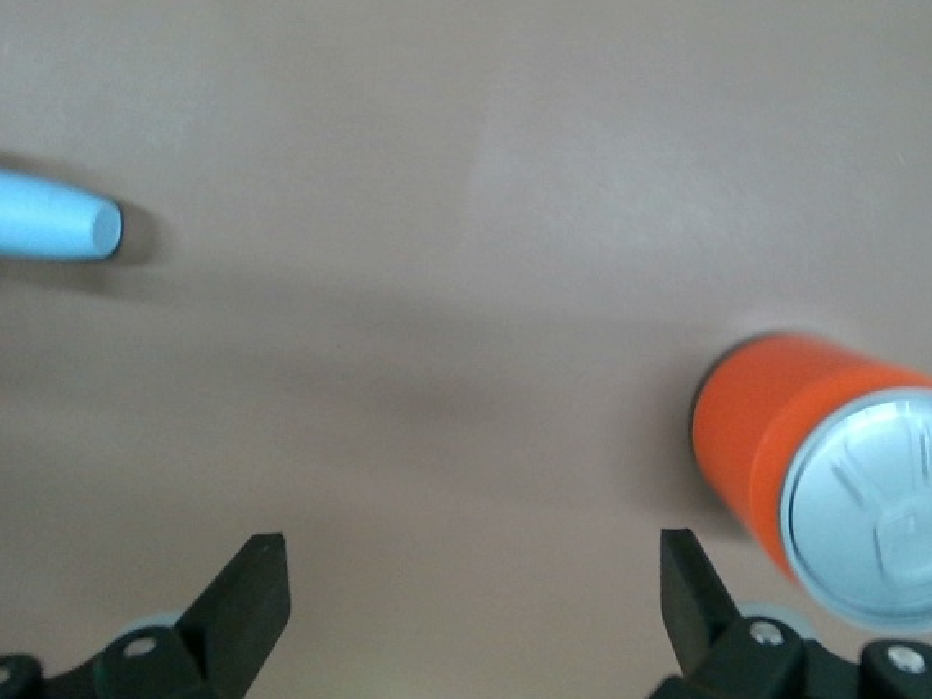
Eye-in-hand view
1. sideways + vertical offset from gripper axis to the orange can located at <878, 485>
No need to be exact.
25 cm right, then 9 cm down
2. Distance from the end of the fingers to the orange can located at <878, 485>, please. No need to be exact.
36 cm
